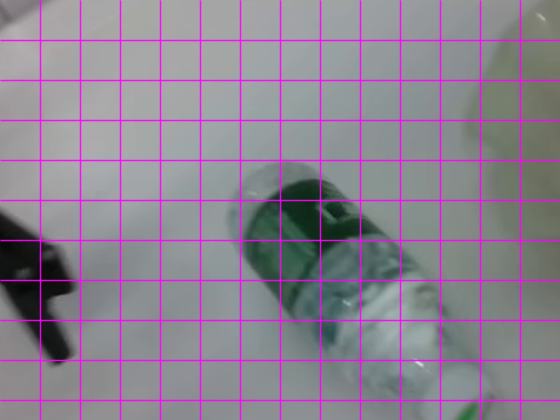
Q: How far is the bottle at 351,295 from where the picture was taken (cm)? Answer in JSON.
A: {"value_cm": 38.6}
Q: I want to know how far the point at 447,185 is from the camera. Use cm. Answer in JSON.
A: {"value_cm": 48.3}
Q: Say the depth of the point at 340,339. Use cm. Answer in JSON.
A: {"value_cm": 38.6}
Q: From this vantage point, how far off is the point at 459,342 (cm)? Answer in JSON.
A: {"value_cm": 36.5}
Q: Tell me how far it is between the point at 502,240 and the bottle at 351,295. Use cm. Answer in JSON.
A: {"value_cm": 10.2}
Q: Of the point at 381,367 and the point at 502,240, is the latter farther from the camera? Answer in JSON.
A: {"value": true}
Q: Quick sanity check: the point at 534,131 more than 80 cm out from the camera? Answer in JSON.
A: {"value": false}
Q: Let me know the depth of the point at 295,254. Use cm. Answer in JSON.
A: {"value_cm": 41.0}
